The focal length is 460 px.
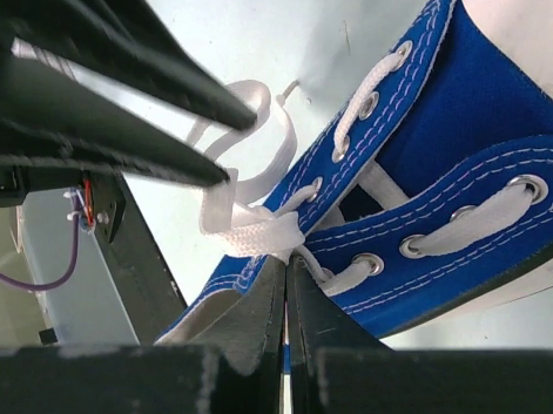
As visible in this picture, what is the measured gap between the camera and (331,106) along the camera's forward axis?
0.215 meters

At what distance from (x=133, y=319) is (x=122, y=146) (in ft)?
1.304

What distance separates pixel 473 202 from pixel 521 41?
0.040 m

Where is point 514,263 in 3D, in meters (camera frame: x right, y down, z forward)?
(0.068, 0.016, 0.129)

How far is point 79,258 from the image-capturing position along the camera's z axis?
2.007 feet

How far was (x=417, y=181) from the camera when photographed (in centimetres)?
13.5

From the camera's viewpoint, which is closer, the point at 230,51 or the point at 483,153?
the point at 483,153

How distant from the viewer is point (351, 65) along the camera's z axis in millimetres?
202

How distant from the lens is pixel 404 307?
5.90 inches

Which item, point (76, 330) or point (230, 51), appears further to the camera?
point (76, 330)

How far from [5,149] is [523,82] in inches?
4.76

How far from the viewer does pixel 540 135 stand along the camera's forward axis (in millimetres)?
105

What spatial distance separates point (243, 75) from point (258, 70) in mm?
16

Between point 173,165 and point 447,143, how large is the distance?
0.075m

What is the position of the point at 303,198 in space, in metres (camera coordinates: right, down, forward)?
(0.009, -0.003, 0.151)

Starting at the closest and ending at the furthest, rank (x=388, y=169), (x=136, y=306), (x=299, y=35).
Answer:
(x=388, y=169)
(x=299, y=35)
(x=136, y=306)

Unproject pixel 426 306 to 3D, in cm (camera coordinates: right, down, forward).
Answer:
(5.0, 3.3, 15.0)

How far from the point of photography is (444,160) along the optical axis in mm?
126

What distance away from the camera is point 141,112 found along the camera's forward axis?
38.0 centimetres

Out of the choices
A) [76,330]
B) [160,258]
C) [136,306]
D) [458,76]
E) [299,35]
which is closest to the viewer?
[458,76]

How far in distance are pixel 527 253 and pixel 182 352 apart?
0.119 m

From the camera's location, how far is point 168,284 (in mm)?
395

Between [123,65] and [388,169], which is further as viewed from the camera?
[388,169]
